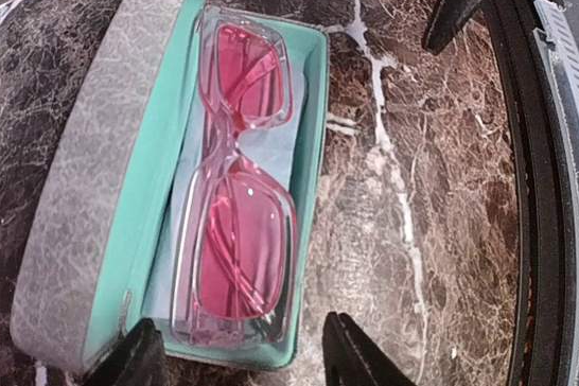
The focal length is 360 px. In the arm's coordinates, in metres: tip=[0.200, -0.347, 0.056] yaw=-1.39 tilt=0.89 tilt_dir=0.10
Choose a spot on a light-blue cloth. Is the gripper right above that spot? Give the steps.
Light-blue cloth: pixel (269, 148)
Where the gripper would land: (237, 329)
Offset right in the image: about 0.017 m
Offset up in the image: about 0.076 m
Image right, in the arm's axes = (cos(yaw), sin(yaw)) = (cos(-1.39), sin(-1.39)) = (0.180, -0.984)
Image up, in the arm's axes = (-sin(yaw), cos(yaw)) = (0.984, 0.180)
Move = offset right * image right + offset up * image up = 0.017 * (0.180, -0.984) + 0.076 * (0.984, 0.180) = (0.078, -0.003) m
Goal = tip + move = (0.200, -0.347) + (0.078, -0.003) = (0.278, -0.350) m
Length of the move = sqrt(0.078^2 + (-0.003)^2) = 0.078 m
Lined up (within 0.02 m)? 0.078 >= 0.02, so no
